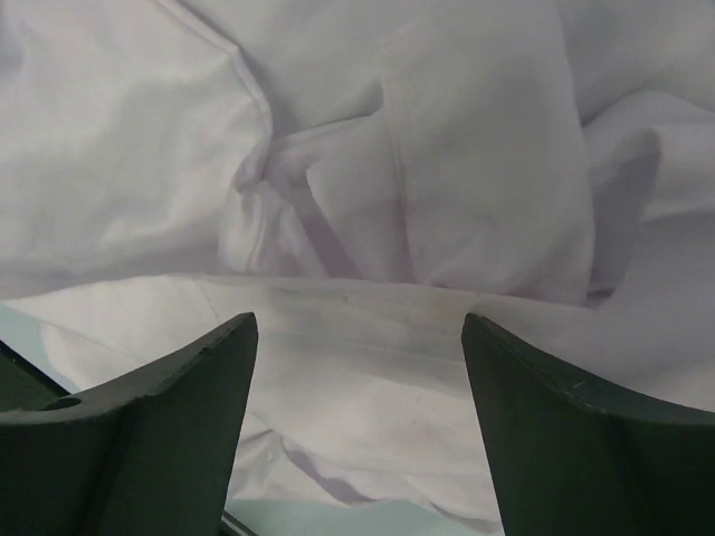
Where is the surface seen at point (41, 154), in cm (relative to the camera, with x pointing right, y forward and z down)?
(-15.3, 20.6, -5.5)

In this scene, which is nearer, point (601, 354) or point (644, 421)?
point (644, 421)

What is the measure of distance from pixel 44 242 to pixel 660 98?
28.9 centimetres

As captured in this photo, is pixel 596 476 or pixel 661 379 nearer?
pixel 596 476

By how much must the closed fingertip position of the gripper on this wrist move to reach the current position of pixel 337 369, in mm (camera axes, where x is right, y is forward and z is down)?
(-8, 21, 21)

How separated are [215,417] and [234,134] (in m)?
0.13

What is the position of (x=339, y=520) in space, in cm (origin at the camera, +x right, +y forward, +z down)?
(-1.7, 30.3, 17.5)

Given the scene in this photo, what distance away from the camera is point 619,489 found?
6.2 centimetres

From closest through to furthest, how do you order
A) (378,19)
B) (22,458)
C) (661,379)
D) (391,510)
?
(22,458) → (661,379) → (378,19) → (391,510)

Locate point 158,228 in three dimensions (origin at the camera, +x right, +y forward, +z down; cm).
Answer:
(-10.2, 21.6, -2.1)

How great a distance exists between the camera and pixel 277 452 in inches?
10.99

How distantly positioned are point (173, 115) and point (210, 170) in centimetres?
2.7

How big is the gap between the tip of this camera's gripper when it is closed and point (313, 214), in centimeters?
6.6

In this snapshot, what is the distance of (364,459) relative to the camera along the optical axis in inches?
7.26

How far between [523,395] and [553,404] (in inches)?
0.62

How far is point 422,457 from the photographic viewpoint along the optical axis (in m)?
0.18

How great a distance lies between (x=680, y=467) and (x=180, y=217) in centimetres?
21.0

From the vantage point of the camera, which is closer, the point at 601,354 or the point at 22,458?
the point at 22,458

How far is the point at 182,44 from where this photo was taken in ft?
0.58

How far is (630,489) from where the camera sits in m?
0.06

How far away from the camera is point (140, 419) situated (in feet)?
0.25

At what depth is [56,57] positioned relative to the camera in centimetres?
18.5

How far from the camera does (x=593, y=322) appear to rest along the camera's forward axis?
145 mm

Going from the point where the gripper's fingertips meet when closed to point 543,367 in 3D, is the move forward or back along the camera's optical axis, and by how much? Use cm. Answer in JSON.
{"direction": "back", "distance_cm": 5.5}

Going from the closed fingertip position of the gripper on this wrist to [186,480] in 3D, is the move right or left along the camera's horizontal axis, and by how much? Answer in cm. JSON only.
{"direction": "left", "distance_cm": 3.7}

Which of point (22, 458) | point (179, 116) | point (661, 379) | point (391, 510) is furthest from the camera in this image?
point (391, 510)

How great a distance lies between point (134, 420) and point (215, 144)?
148mm
